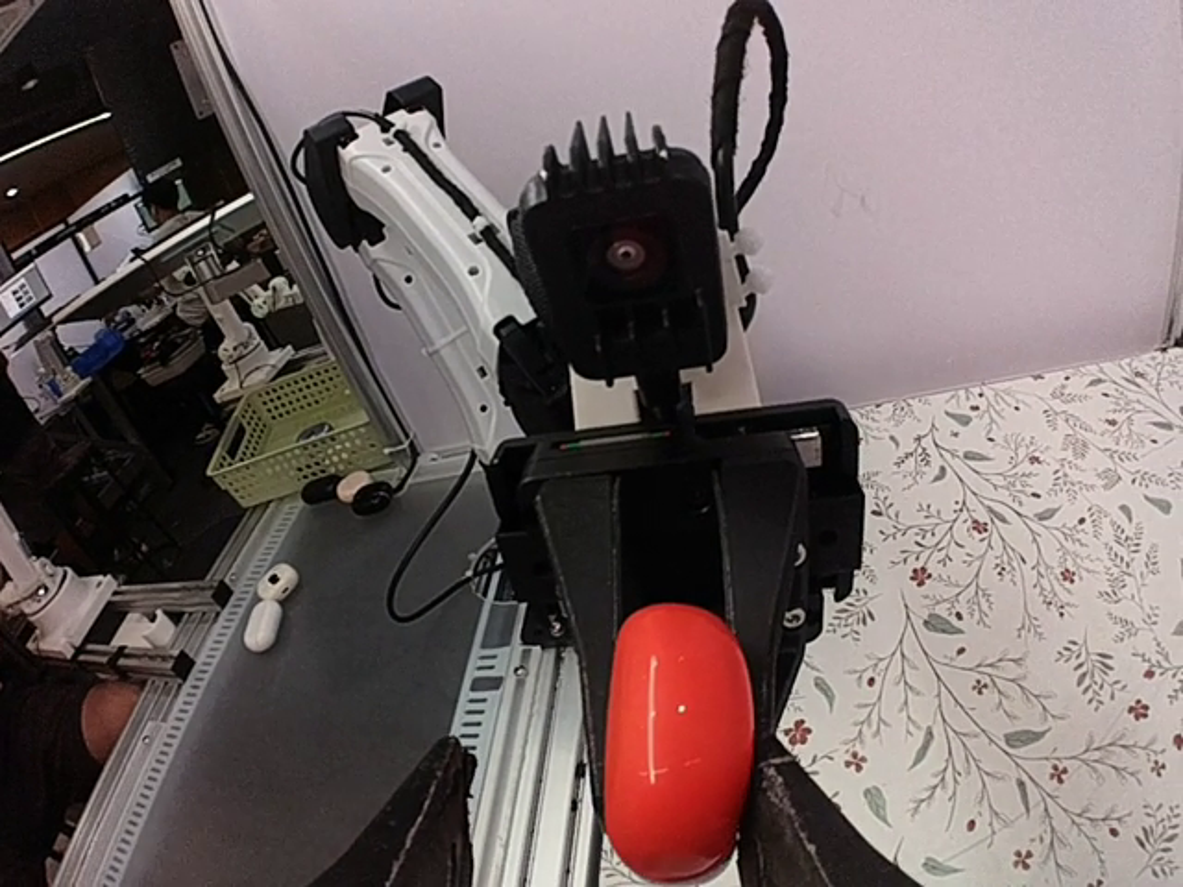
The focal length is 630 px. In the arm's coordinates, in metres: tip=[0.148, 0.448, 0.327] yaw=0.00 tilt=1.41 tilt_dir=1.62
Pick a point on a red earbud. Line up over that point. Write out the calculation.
Red earbud: at (679, 753)
Spot straight below the gripper: (602, 762)
Offset right in the image ~ 0.014 m
Offset up in the image ~ -0.003 m
Image right, in the arm's axes = (cos(yaw), sin(yaw)) = (cos(0.00), sin(0.00)) = (1.000, 0.000)
Image up, in the arm's axes = (-sin(yaw), cos(yaw)) = (0.000, 1.000)
Move = offset right * image right + offset up * image up = 0.014 * (1.000, 0.000) + (-0.003) * (0.000, 1.000) = (0.014, -0.003) m
Target = tip + move = (0.148, 0.448) + (0.014, -0.003) = (0.162, 0.445) m
Length of the move = sqrt(0.014**2 + (-0.003)**2) = 0.014 m
Lined up already (within 0.02 m)? 0.014 < 0.02, so yes
